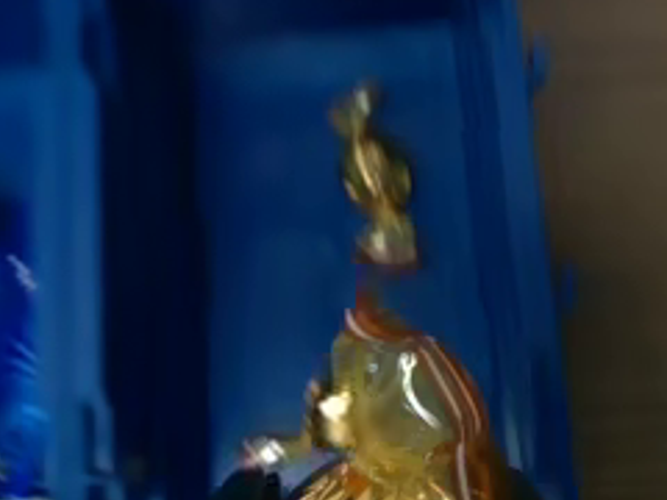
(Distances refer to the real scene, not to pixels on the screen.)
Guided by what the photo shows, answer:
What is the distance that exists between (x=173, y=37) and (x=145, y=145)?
45 mm

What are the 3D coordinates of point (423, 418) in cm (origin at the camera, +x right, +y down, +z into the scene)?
(0.9, 1.6, 9.0)

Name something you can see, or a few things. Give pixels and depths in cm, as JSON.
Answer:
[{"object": "gold-wrapped candy", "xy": [387, 443], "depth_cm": 8.8}]

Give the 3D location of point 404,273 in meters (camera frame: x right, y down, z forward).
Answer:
(0.021, 0.007, 0.262)

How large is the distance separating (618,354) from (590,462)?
0.031m

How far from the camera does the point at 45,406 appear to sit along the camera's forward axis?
0.191m

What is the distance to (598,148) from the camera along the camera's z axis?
0.268 meters

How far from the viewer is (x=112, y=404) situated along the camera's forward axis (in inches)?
7.62

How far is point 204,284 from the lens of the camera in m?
0.265

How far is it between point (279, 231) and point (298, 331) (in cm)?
3.0

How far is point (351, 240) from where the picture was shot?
266mm

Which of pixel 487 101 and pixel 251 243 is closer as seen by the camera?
pixel 487 101

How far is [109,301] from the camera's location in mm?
198

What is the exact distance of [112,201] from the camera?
0.675 feet

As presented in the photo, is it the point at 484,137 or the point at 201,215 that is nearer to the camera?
the point at 484,137

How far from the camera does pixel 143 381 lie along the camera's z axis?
21.2cm

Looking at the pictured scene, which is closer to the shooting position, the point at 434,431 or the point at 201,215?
the point at 434,431

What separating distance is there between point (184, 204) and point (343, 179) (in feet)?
0.153
